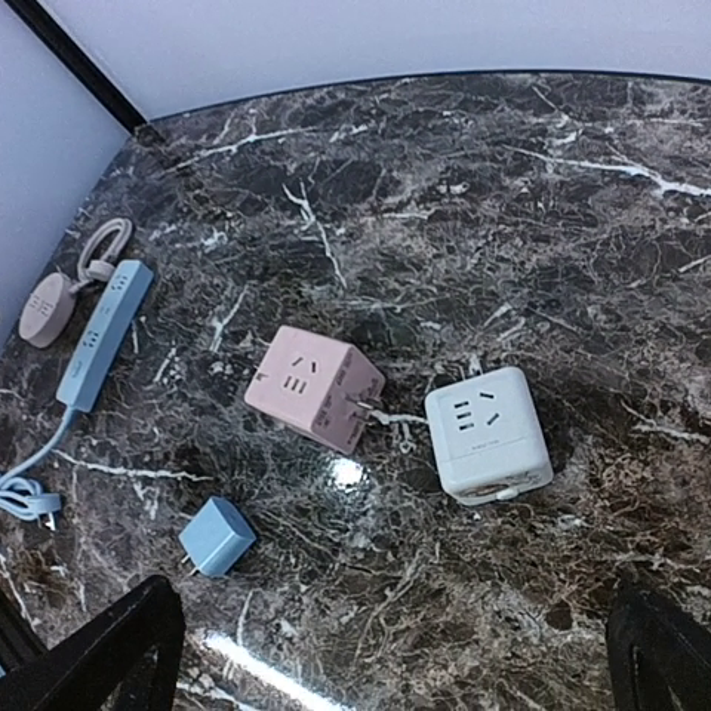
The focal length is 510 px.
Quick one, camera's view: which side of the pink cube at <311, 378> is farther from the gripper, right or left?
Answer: Left.
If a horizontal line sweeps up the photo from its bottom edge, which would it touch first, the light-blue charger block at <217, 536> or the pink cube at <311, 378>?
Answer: The light-blue charger block.
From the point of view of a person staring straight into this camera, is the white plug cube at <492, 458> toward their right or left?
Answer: Left.
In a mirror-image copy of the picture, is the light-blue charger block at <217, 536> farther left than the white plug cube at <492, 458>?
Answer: No.
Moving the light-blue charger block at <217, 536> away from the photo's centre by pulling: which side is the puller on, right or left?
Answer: Left.
